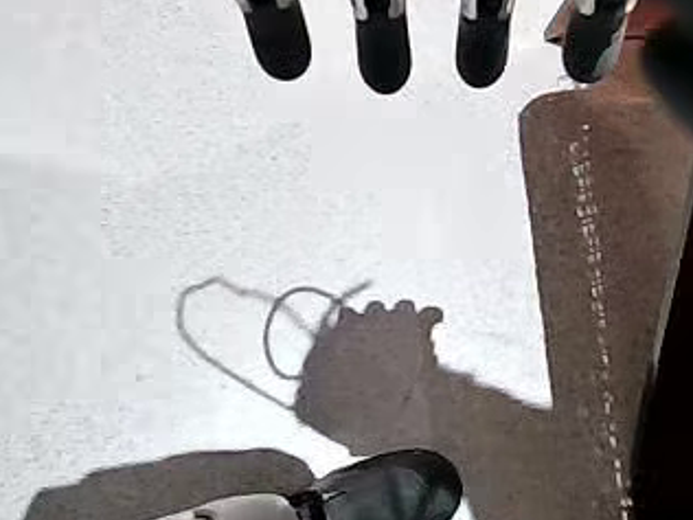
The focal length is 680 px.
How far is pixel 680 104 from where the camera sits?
0.224 ft

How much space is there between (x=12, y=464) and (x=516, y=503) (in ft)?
1.186

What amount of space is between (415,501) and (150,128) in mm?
358

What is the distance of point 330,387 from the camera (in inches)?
20.57

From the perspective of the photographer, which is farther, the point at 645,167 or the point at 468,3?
the point at 645,167

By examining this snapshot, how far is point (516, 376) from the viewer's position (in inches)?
20.60

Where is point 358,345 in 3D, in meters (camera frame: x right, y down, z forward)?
(0.010, 0.066, 0.530)

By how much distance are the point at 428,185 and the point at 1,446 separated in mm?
370

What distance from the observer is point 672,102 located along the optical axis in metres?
0.070

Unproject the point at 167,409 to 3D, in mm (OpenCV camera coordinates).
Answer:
(-130, 110, 517)

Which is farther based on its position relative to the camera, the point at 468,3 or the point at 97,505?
the point at 97,505

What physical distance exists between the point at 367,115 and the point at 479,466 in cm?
29.8

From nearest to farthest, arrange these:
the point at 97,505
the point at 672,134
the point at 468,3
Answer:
the point at 468,3
the point at 97,505
the point at 672,134

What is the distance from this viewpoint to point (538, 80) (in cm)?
59.4

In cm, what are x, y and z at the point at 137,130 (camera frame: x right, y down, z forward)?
(-16.8, -10.5, 57.1)

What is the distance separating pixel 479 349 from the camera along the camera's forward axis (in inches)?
20.80

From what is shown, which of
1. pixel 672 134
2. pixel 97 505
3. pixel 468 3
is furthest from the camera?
pixel 672 134

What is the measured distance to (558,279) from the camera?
542 mm

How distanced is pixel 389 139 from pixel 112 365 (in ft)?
0.917

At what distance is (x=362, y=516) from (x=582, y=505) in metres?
0.165

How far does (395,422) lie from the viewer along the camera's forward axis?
51.7 centimetres

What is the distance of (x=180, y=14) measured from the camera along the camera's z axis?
0.601 meters

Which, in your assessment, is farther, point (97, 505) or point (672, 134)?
point (672, 134)
